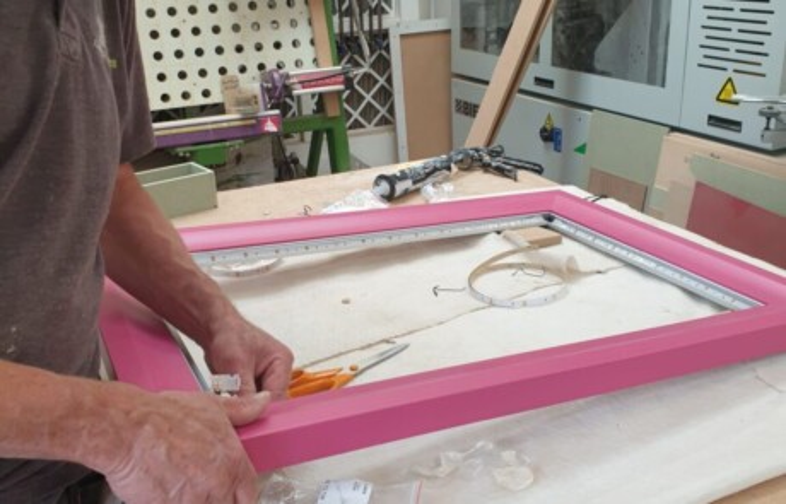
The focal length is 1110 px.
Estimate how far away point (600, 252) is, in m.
1.924
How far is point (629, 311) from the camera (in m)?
1.693
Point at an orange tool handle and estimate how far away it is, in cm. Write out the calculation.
Position in the image: (311, 376)
Edge pixels: (289, 380), (342, 368)
Span in the image = √((342 − 289)² + (380 − 368)²) = 54 px
Actual span ≈ 7.5 cm
Depth = focal length × actual span ÷ span in the image = 1110 × 7.5 ÷ 54 = 154.2 cm
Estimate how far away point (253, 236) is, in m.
1.875
